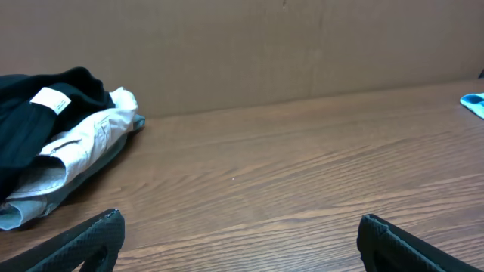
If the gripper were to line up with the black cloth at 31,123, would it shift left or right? Left, judging by the image.
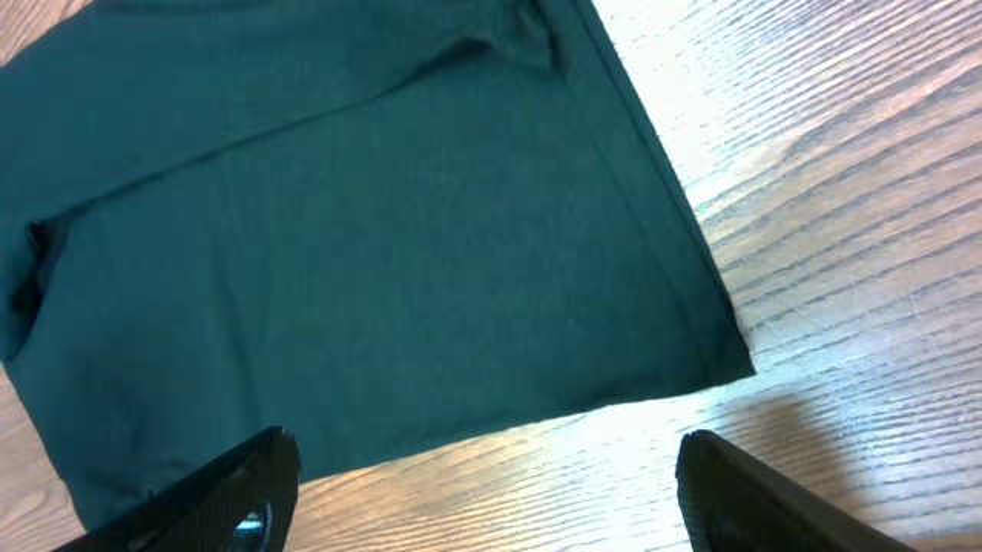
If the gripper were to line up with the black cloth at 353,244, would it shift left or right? Left, judging by the image.
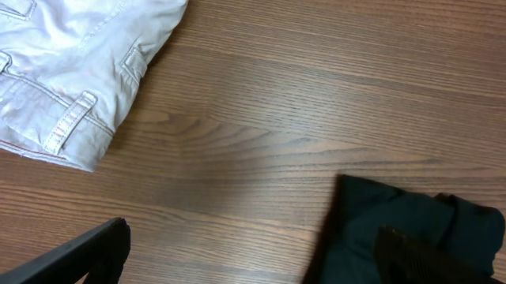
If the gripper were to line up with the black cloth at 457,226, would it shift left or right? Right, judging by the image.
